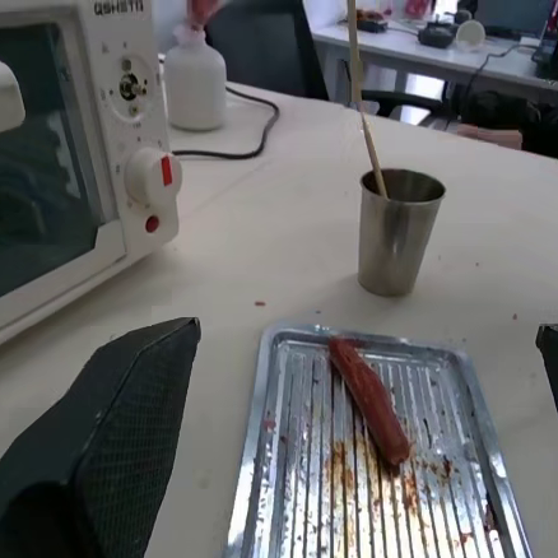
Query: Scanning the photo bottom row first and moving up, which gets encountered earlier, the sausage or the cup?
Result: The sausage
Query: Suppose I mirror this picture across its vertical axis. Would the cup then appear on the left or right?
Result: Left
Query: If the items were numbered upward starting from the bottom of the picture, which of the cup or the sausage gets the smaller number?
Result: The sausage
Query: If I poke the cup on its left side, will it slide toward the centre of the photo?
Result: No
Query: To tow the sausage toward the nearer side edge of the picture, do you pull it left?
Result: No
